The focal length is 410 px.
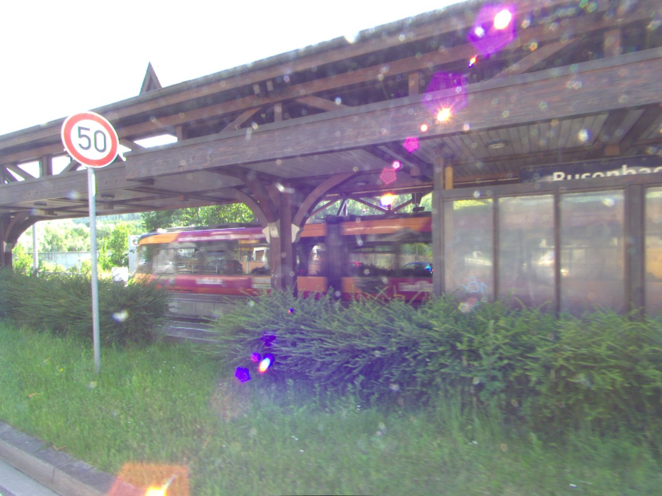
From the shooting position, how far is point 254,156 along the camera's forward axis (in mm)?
5303

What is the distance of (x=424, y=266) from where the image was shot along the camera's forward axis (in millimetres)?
16515

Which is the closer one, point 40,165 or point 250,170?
point 250,170

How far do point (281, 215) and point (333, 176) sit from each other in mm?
1136

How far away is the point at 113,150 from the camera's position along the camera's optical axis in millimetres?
4707

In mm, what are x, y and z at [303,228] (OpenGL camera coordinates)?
(-490, 336, -7339)

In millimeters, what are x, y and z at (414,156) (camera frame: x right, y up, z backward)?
(1095, 1159, -5357)

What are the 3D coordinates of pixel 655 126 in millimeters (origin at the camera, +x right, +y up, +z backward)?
(3656, 1315, -4666)

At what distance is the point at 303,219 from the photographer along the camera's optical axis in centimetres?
722

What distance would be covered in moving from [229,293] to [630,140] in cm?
1625

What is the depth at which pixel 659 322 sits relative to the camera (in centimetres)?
314

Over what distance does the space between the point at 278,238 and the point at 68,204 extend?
6138 millimetres

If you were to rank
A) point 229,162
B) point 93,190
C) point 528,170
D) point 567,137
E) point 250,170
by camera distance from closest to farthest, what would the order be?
point 567,137, point 229,162, point 250,170, point 528,170, point 93,190

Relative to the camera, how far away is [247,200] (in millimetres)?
7719

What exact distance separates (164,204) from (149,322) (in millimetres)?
4927

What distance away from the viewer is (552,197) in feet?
13.8

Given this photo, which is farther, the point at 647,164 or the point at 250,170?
the point at 250,170

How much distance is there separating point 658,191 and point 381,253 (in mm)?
11060

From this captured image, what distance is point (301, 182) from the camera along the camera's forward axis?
7570 millimetres

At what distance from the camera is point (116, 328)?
590 centimetres

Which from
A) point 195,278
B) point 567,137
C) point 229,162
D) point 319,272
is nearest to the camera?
point 567,137

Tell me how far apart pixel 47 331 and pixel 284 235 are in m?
4.11

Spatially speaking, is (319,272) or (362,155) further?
(319,272)
